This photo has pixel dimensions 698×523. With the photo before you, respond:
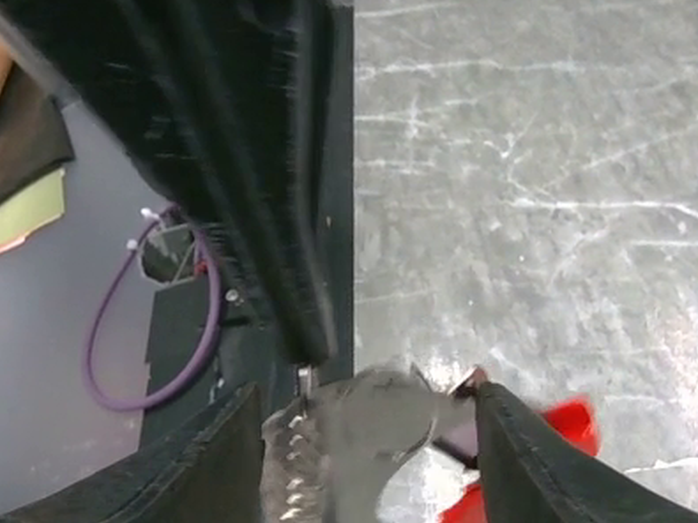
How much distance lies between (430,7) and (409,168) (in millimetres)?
194

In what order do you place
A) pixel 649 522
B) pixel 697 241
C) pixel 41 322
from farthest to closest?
pixel 41 322 > pixel 697 241 > pixel 649 522

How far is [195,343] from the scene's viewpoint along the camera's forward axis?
0.509 meters

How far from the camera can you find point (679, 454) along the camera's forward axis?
1.117 ft

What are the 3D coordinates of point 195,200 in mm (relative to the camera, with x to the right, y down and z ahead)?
(-26, -10, 121)

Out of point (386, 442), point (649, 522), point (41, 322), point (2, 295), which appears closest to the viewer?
point (649, 522)

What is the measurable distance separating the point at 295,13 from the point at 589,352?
0.336 meters

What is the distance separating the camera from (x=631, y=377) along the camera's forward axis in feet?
1.227

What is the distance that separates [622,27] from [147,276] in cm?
42.1

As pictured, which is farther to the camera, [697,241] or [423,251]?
[423,251]

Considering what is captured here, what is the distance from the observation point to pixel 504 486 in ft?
0.359

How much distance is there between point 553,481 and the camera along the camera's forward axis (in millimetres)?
87

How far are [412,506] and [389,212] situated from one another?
220mm

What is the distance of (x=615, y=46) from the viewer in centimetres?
52.4

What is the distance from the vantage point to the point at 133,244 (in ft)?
1.968

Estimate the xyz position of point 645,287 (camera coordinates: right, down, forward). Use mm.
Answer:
(176, 15, 402)

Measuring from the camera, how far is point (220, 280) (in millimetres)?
523

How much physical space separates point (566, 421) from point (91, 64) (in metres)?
0.156

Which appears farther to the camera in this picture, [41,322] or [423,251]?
[41,322]

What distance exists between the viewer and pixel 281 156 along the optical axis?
0.119 m

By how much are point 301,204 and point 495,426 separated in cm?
5.3

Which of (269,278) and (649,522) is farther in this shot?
(269,278)

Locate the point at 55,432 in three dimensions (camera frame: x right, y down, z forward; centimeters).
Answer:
(-21.6, 12.6, 51.5)
